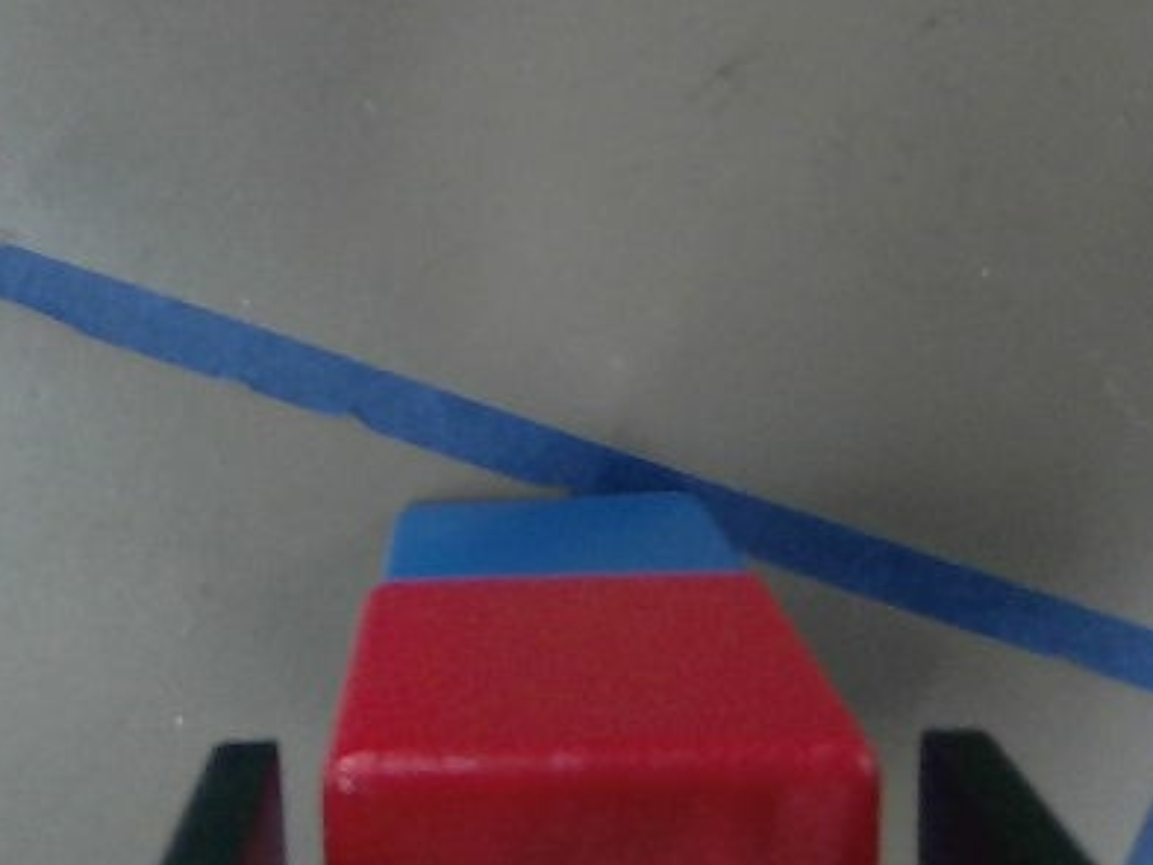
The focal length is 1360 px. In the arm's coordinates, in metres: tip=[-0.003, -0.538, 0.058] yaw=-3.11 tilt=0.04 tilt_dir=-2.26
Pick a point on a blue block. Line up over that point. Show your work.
Blue block: at (566, 534)
Where the gripper would land: (598, 802)
Error right in the image ≈ -0.001 m
Error up in the image ≈ 0.023 m
Image right, in the arm's axes = (cos(yaw), sin(yaw)) = (cos(-3.11), sin(-3.11)) = (-1.000, -0.032)
Image up, in the arm's axes = (-sin(yaw), cos(yaw)) = (0.032, -1.000)
Move = error right × image right + error up × image up = -0.001 × (-1.000, -0.032) + 0.023 × (0.032, -1.000) = (0.002, -0.023) m
Goal = tip + move = (-0.003, -0.538) + (0.002, -0.023) = (-0.001, -0.561) m
Length of the move = √(0.002² + (-0.023)²) = 0.023 m
Lined up before the move (within 0.02 m)? 0.023 ≥ 0.02, so no
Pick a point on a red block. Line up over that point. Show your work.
Red block: at (595, 831)
Where the gripper would land: (598, 802)
Error right in the image ≈ -0.004 m
Error up in the image ≈ 0.012 m (as if seen from straight overhead; perspective puts the point's pixel below the landing spot)
Image right, in the arm's axes = (cos(yaw), sin(yaw)) = (cos(-3.11), sin(-3.11)) = (-1.000, -0.032)
Image up, in the arm's axes = (-sin(yaw), cos(yaw)) = (0.032, -1.000)
Move = error right × image right + error up × image up = -0.004 × (-1.000, -0.032) + 0.012 × (0.032, -1.000) = (0.004, -0.012) m
Goal = tip + move = (-0.003, -0.538) + (0.004, -0.012) = (0.001, -0.550) m
Length of the move = √(0.004² + (-0.012)²) = 0.013 m
Lined up before the move (within 0.02 m)? 0.013 < 0.02, so yes
